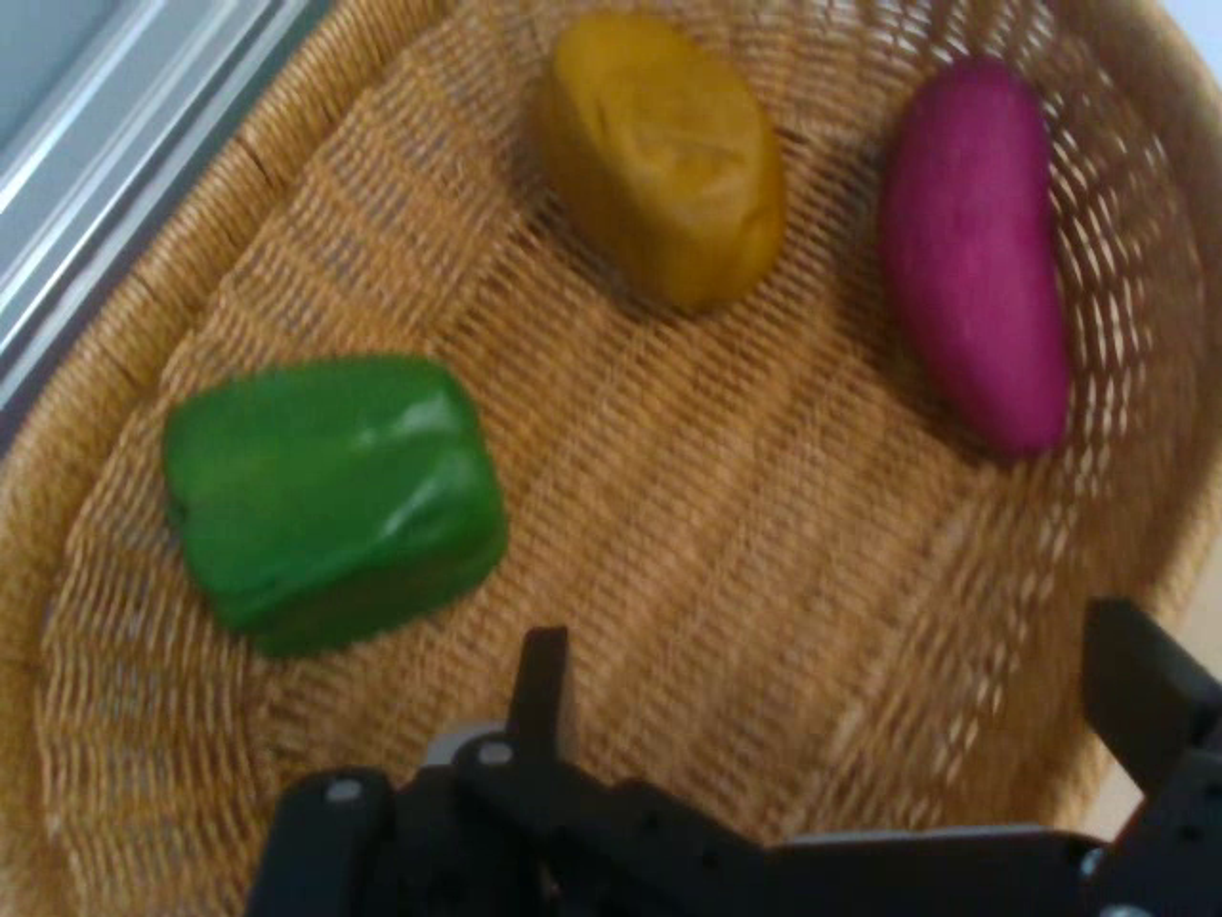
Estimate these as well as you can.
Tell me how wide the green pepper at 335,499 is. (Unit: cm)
Around 7.8 centimetres
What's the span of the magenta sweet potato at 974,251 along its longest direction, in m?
Around 0.111 metres
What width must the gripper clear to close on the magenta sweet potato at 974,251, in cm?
Around 4.6 centimetres
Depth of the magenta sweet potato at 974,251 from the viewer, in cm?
Around 30.9 centimetres
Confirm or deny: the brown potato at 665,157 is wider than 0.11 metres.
No
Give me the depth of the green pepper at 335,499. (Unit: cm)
Around 28.4 centimetres
